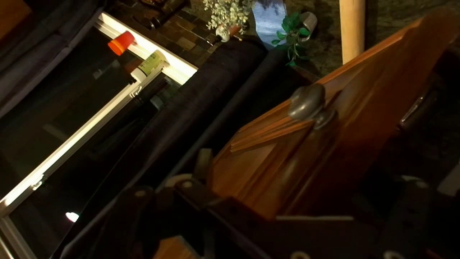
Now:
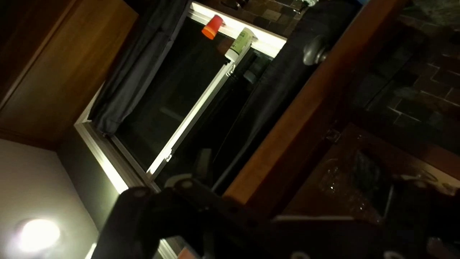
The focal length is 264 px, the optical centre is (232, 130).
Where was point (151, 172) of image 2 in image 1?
[7, 202]
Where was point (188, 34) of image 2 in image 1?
[91, 47]
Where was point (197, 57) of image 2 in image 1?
[99, 71]
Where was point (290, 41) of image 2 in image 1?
[201, 71]
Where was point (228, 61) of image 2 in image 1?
[134, 81]
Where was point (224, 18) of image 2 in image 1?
[136, 36]
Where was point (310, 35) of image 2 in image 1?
[220, 68]
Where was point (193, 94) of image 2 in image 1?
[87, 111]
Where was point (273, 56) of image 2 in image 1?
[182, 83]
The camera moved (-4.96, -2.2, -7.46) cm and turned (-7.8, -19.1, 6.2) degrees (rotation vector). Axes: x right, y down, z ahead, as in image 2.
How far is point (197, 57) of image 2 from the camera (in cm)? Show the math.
Match in image 1: (99, 71)
Lens distortion: small
Corrected for the turn = (99, 71) rotated by (7.8, 19.1, -6.2) degrees = (187, 49)
Shift in x = 187 - 197 = -10 px
Pixels from centre = 187 - 232 = -45 px
Depth = (focal length × move right - pixels from centre × move ahead) / shift = (264 × (-4.96) - (-45) × (-7.46)) / (-10) = (-1309.44 - 335.7) / (-10) = -1645.14 / (-10) = 164.5 cm
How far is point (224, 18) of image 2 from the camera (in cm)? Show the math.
Match in image 1: (136, 36)
Lens distortion: small
Corrected for the turn = (136, 36) rotated by (7.8, 19.1, -6.2) degrees = (214, 8)
Shift in x = 214 - 224 = -10 px
Pixels from centre = 214 - 232 = -18 px
Depth = (focal length × move right - pixels from centre × move ahead) / shift = (264 × (-4.96) - (-18) × (-7.46)) / (-10) = (-1309.44 - 134.28) / (-10) = -1443.72 / (-10) = 144.4 cm
